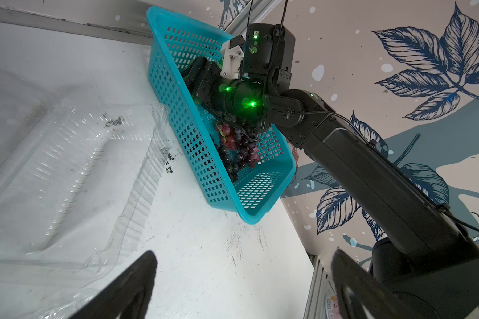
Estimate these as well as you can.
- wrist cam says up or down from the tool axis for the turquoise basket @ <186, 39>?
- up
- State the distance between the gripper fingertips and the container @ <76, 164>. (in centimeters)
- 25.3 cm
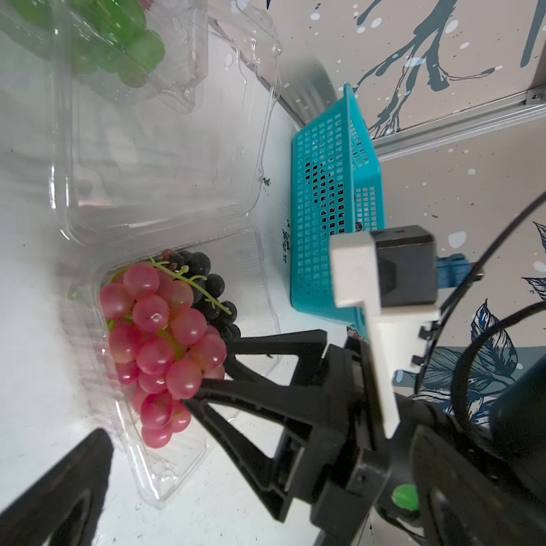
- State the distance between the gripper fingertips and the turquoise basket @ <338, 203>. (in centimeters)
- 36.9 cm
